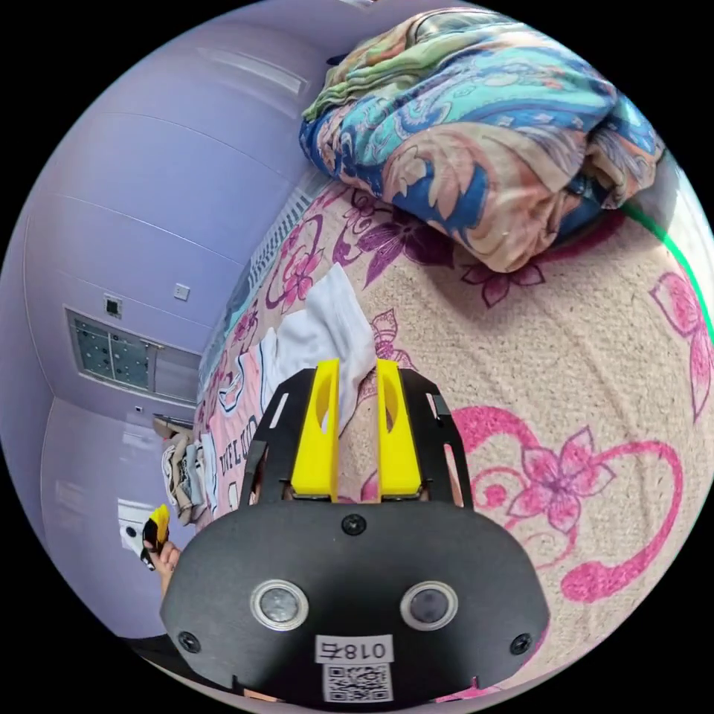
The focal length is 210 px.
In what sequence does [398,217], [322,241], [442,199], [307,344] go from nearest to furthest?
[442,199]
[398,217]
[307,344]
[322,241]

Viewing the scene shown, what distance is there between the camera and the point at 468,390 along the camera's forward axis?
0.414ft

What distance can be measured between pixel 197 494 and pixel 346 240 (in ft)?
3.00

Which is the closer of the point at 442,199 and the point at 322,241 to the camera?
the point at 442,199

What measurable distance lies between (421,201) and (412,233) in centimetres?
7.5

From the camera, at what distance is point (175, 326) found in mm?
1107

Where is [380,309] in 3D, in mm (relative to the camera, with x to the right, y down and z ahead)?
(20, -52, 198)

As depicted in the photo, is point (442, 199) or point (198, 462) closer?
point (442, 199)

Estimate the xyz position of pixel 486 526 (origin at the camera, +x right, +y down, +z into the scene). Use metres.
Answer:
(0.034, 0.044, 0.040)

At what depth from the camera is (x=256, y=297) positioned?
59.0cm

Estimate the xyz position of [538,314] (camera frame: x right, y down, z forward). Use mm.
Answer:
(112, -31, 100)

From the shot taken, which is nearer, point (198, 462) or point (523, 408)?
point (523, 408)

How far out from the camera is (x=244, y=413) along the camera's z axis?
396mm

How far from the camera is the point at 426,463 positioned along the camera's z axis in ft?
0.21

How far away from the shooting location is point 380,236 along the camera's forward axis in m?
0.22

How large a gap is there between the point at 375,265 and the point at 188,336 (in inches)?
63.16

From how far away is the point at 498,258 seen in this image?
0.291ft

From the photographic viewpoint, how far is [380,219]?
0.23 m

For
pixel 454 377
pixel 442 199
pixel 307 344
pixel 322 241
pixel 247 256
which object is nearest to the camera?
pixel 442 199

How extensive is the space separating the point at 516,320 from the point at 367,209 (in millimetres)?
257

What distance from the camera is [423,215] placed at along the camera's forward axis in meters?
0.13

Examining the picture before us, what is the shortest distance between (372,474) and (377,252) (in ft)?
0.73

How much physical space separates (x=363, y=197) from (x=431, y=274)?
0.22m
